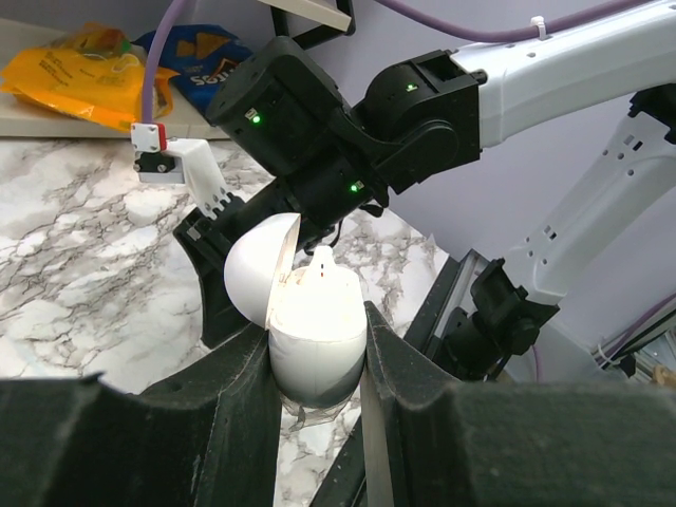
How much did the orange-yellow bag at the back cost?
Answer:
The photo can't tell us what the bag cost.
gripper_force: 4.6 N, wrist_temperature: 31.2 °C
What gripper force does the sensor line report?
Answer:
The reported gripper force is 4.6 N.
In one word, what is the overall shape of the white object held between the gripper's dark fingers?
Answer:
Rounded
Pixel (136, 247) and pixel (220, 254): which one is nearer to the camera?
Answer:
pixel (220, 254)
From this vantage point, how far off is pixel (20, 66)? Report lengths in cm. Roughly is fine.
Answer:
41 cm
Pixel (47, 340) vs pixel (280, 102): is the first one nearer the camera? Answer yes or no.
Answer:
no
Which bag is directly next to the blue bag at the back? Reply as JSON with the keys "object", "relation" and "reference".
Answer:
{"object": "orange-yellow bag", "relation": "next to", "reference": "blue bag"}
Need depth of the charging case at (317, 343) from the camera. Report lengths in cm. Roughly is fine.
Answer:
9 cm
